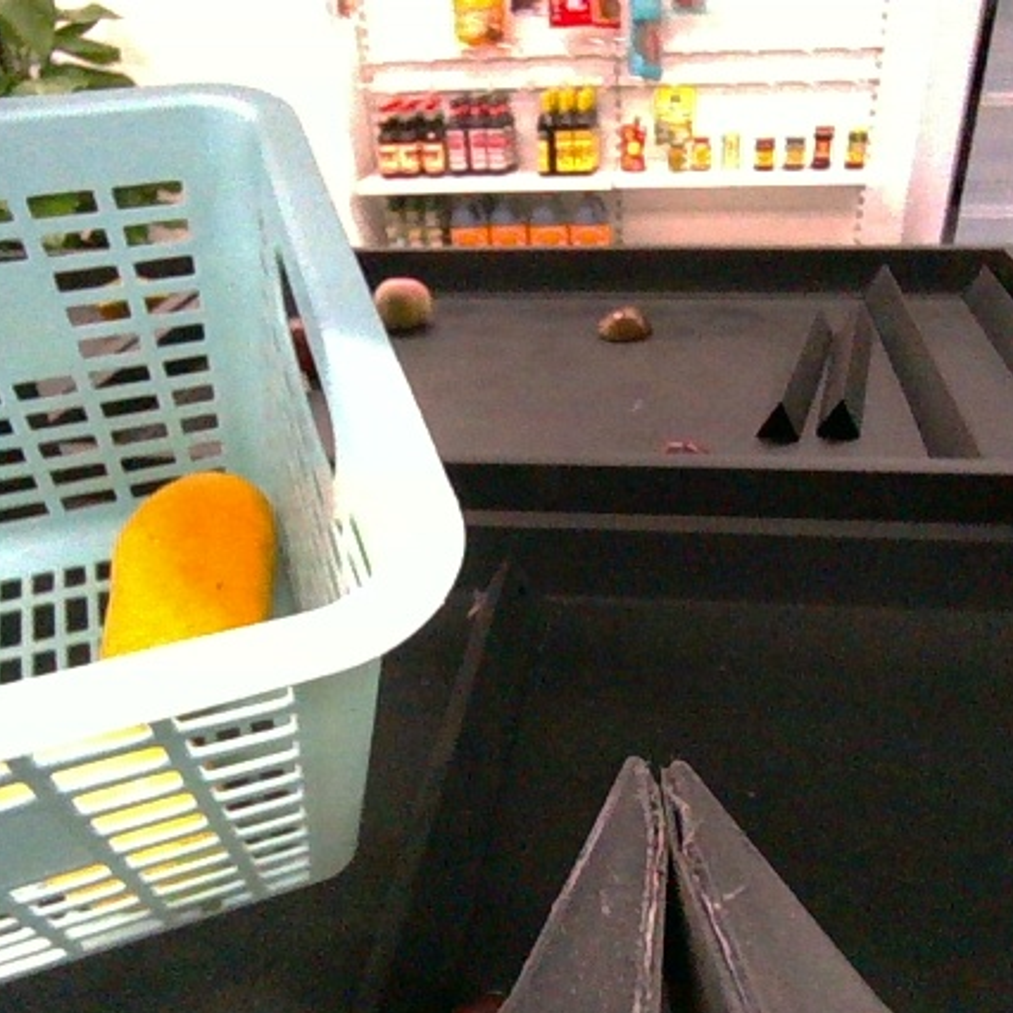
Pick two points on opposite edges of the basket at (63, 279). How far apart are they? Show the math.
Actual size ≈ 30.0 cm
Edges: (140, 91), (140, 933)
Size in pixels = 933 - 91 = 842 px
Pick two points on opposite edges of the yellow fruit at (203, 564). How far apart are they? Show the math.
Actual size ≈ 6.3 cm
Edges: (112, 564), (274, 564)
Size in pixels = 274 - 112 = 162 px
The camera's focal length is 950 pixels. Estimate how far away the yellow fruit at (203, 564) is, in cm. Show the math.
Distance from the camera = focal length × actual size / size in pixels = 950 × 6.3 / 162 = 36.9 cm
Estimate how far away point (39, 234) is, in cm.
35.7
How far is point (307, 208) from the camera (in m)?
0.299
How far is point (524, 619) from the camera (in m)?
0.784
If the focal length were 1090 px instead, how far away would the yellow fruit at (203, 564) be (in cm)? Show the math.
Distance from the camera = focal length × actual size / size in pixels = 1090 × 6.3 / 162 = 42.4 cm
